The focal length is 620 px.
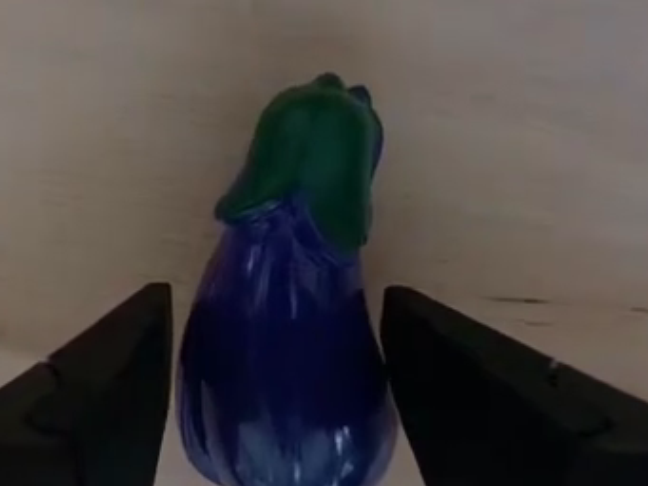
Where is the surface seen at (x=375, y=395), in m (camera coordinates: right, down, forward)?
(0.007, 0.024, 0.099)

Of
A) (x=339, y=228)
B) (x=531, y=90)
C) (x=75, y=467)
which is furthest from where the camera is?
(x=531, y=90)

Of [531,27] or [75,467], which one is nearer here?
[75,467]

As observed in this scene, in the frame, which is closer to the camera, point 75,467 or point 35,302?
point 75,467

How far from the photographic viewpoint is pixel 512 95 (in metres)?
0.113

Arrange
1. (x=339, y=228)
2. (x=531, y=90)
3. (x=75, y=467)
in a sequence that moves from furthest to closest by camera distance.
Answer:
1. (x=531, y=90)
2. (x=339, y=228)
3. (x=75, y=467)

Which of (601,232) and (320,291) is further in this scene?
(601,232)

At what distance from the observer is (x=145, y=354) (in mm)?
80

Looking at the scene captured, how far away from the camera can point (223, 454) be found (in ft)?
0.312

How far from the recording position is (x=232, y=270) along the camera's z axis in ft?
0.301

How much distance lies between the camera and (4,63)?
105 millimetres

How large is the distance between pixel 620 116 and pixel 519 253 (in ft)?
0.096

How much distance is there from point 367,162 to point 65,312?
0.220ft

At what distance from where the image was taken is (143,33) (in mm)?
106

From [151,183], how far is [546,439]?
0.254ft

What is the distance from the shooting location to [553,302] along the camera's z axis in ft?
0.405

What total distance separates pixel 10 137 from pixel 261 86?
0.049 m

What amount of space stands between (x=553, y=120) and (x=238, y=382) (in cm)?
7.2

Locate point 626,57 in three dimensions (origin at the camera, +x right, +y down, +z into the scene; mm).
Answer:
(51, -32, 113)

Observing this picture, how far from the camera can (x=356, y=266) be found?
9.7 centimetres

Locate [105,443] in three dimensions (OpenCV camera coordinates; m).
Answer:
(-0.023, 0.021, 0.064)

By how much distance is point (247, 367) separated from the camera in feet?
0.301
